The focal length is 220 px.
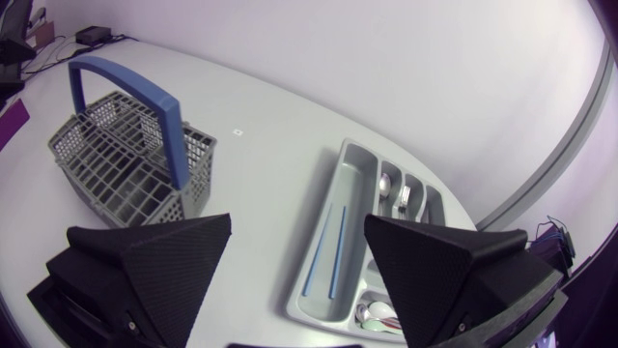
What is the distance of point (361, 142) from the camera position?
1.893 feet

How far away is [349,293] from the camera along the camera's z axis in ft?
0.857

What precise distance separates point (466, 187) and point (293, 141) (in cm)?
72.4

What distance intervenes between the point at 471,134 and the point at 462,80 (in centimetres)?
19.6

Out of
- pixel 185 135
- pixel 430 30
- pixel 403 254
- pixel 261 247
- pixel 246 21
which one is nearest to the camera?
pixel 403 254

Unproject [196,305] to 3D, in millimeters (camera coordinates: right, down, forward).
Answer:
(-41, 56, 66)

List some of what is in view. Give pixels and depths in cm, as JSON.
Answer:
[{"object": "drawer organizer", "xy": [356, 188], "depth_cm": 44.4}]

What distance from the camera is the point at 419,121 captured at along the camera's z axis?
601 mm

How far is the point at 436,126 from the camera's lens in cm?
59.0

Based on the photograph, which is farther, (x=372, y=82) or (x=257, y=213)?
(x=372, y=82)

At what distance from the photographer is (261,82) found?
62.6 cm

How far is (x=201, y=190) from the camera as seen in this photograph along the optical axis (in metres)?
0.256

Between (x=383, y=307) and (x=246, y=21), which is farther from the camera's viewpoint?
(x=246, y=21)

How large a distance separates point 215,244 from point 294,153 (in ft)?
1.245

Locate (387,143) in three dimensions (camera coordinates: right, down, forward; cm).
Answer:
(26.6, -5.9, 63.0)

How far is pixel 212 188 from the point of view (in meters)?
0.335

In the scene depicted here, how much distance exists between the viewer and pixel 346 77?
586 millimetres

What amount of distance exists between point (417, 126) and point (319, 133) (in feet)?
1.091
